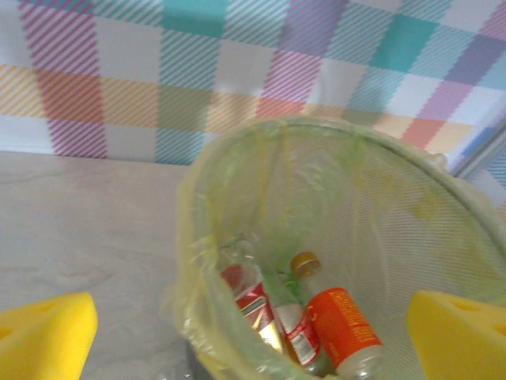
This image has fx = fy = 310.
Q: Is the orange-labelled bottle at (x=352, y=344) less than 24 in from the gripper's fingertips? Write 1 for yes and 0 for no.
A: 1
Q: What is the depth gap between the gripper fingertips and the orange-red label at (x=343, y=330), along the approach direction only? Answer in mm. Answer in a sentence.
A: Moving straight along its axis, the tool tip reaches the level of the orange-red label at (x=343, y=330) after 164 mm.
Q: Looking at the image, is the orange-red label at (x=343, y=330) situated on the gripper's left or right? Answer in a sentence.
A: The orange-red label at (x=343, y=330) is positioned to the gripper's right.
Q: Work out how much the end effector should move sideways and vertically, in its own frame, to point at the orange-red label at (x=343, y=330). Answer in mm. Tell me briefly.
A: You'd move 102 mm right and 208 mm down.
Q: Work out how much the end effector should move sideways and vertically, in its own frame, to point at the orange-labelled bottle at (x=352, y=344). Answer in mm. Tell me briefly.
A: Go 107 mm right and 210 mm down.
